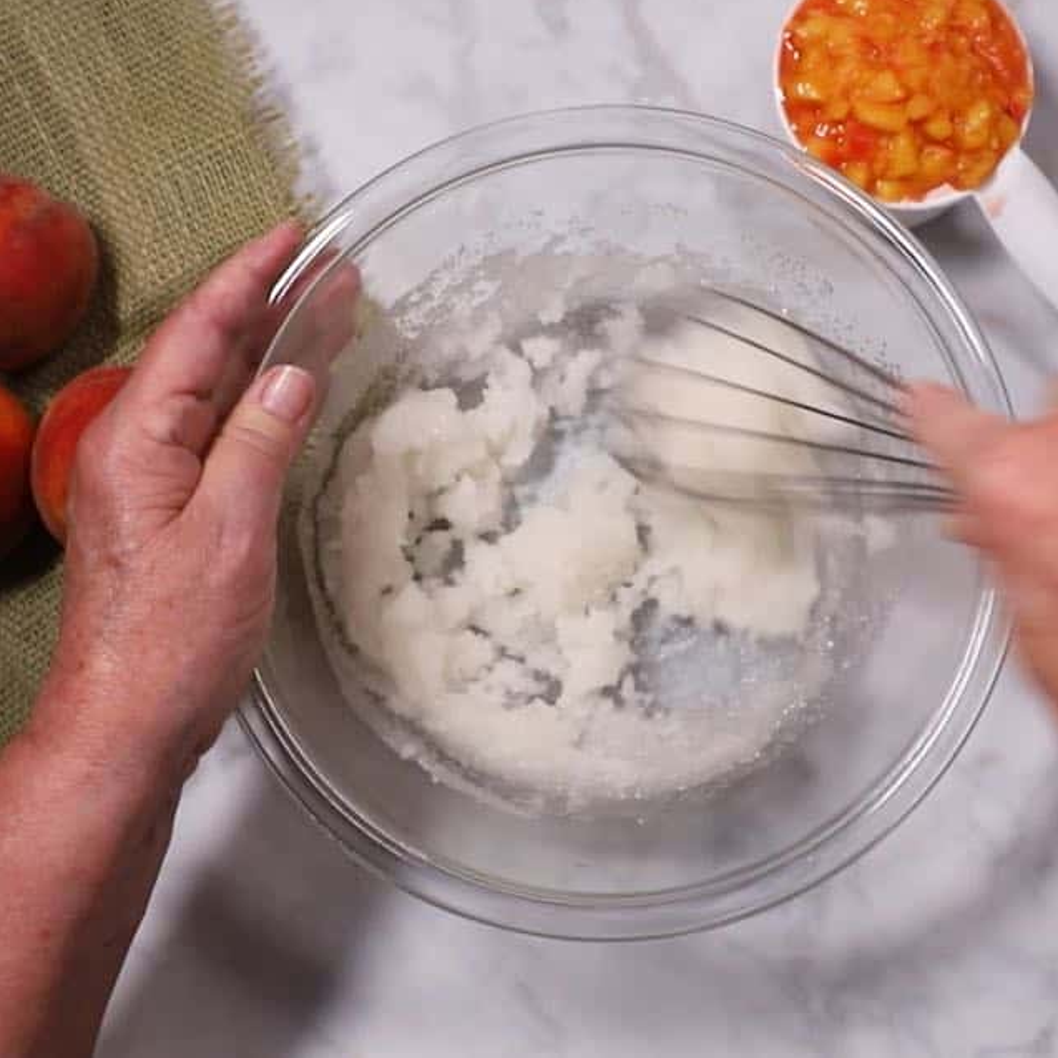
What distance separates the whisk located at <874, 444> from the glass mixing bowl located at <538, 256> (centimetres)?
About 12.5 cm.
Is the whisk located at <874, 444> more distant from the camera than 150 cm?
Nope
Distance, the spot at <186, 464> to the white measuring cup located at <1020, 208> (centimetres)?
About 26.5 cm apart.
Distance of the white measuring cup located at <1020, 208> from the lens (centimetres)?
Looks like 59.0 cm.
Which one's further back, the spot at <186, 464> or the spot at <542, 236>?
Farther: the spot at <542, 236>
